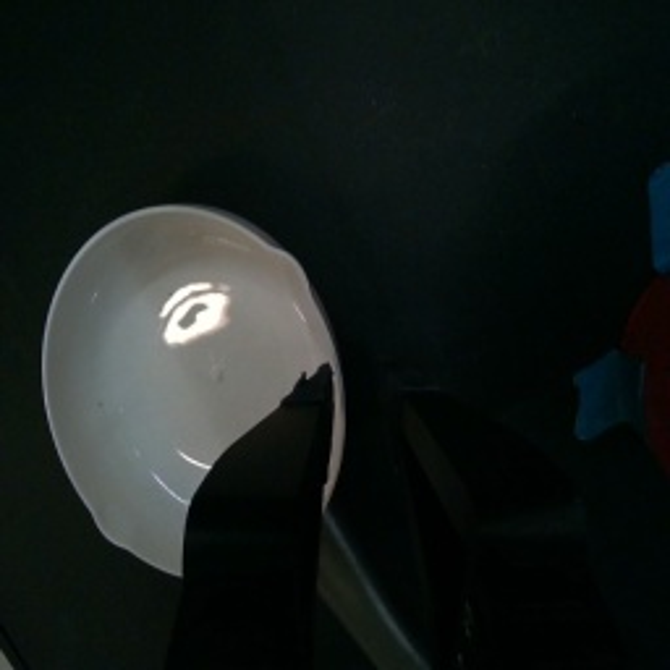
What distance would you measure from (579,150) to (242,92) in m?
0.128

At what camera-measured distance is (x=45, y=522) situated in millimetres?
196

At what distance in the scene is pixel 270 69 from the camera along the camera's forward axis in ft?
0.510

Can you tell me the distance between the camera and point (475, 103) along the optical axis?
0.151 meters

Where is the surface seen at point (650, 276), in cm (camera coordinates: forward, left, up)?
(15.5, -11.9, 1.6)

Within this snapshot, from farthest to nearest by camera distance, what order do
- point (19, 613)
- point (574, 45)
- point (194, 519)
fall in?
point (19, 613) > point (574, 45) > point (194, 519)

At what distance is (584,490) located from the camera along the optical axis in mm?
170

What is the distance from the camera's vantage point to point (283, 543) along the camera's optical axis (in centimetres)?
7.1

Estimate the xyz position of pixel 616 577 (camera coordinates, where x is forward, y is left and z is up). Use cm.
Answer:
(17.5, -12.0, -7.9)

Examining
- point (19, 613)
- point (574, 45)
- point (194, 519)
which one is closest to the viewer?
point (194, 519)

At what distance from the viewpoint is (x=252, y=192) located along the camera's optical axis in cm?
16.3

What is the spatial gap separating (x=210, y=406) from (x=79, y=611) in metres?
0.114

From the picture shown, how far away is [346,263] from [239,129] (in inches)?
2.25

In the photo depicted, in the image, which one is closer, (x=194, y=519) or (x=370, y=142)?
(x=194, y=519)

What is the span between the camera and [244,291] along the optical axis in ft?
0.534

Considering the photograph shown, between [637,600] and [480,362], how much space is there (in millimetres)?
106

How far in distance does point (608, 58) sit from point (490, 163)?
0.047 metres

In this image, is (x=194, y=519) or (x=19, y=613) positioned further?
(x=19, y=613)

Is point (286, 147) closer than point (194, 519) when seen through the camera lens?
No

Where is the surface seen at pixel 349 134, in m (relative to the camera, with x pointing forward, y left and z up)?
(0.156, -0.005, 0.057)

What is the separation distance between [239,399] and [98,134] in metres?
0.099

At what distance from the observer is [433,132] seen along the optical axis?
15.4cm

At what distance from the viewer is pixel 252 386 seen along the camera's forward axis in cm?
17.1
